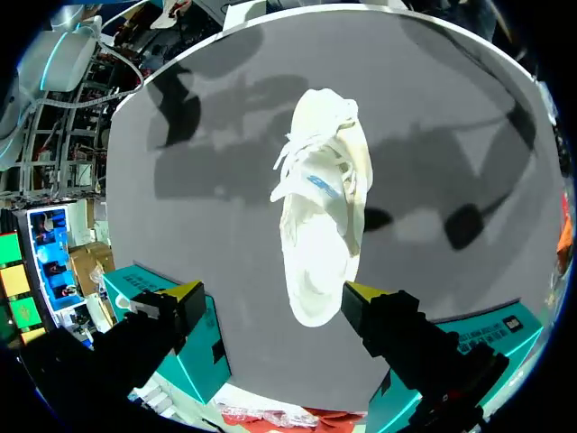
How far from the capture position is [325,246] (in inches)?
7.65

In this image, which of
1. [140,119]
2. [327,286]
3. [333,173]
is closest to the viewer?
[333,173]

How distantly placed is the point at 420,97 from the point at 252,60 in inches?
12.14

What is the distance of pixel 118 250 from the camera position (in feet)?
1.77

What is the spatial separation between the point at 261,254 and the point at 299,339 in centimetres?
18.7

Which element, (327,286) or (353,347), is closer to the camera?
(327,286)

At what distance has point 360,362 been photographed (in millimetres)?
271

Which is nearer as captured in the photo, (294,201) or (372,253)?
(294,201)

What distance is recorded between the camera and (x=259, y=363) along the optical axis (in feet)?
1.16

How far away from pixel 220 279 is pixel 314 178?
0.31m

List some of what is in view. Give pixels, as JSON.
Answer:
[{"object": "sneaker", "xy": [321, 207]}]

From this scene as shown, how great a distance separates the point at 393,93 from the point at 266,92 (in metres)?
0.21

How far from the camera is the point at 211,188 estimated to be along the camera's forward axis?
1.102 ft

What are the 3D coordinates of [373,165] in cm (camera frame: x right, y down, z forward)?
(13.1, -7.0, 24.1)

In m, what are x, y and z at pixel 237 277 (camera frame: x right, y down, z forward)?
(-0.081, 0.118, 0.339)

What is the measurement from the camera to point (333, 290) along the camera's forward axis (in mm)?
191

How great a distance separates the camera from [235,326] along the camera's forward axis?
1.176 feet

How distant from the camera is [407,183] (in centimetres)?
22.6
